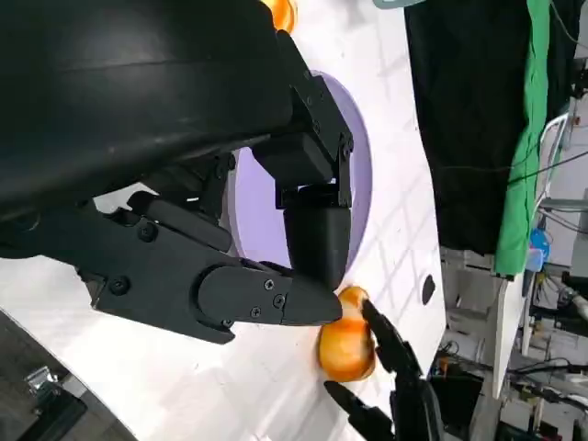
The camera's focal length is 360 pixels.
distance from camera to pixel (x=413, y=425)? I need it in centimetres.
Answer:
33.7
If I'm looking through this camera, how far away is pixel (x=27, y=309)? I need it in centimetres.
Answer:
17.5
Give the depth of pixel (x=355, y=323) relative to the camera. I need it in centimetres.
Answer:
38.4
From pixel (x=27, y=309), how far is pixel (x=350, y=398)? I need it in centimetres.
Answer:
32.1
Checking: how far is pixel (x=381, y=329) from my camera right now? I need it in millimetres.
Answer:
377
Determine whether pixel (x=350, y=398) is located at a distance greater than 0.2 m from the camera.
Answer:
yes
